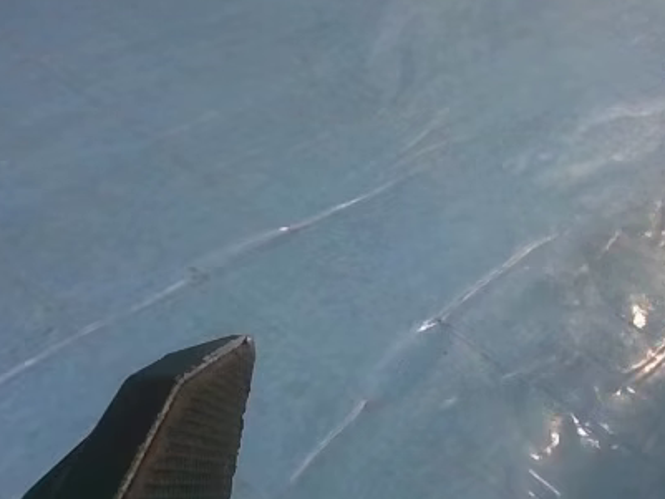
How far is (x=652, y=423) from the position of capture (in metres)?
0.173

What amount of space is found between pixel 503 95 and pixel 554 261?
117mm

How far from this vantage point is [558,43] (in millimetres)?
361

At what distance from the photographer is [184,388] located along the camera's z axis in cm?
8.1

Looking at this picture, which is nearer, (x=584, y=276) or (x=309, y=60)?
(x=584, y=276)

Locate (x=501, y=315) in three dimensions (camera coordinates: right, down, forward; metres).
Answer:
(0.053, 0.021, 0.201)

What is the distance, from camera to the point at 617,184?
0.853 ft

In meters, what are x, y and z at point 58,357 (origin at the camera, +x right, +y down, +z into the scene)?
(-0.073, 0.029, 0.182)

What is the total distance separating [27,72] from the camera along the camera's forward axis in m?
0.295

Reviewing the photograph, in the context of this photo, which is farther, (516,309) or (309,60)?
(309,60)

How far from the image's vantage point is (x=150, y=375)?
0.084 metres

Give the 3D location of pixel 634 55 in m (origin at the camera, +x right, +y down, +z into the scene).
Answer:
(0.169, -0.109, 0.358)

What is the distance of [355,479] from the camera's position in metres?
0.156

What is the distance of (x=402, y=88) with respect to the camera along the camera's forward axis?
0.307 m

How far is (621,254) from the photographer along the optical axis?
0.227 metres

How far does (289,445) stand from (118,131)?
0.512ft

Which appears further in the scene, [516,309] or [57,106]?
[57,106]

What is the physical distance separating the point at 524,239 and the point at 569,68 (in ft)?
0.493

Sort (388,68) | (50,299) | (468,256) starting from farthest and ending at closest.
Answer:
(388,68)
(468,256)
(50,299)

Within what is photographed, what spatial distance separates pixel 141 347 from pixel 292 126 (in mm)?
125

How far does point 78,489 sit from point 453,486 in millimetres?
112

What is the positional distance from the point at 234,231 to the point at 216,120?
0.071 meters

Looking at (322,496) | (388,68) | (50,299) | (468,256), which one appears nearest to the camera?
(322,496)
